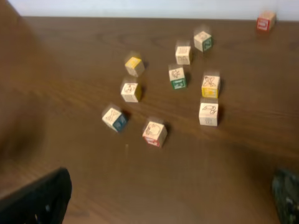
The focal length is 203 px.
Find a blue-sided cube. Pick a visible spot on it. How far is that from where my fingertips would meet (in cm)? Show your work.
Where the fingertips would meet: pixel (167, 185), depth ≈ 9.5 cm
Blue-sided cube: pixel (113, 118), depth ≈ 37.8 cm
Forward = object depth − fingertip depth = 37.8 − 9.5 = 28.3 cm
Right of the fingertips ≈ -10.0 cm
Down from the fingertips ≈ -2.1 cm
Distance = √(forward² + right² + down²) = √(28.3² + (-10.0)² + (-2.1)²) = 30.1 cm
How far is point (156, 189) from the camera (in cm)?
31.6
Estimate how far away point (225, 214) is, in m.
0.28
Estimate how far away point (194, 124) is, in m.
0.37
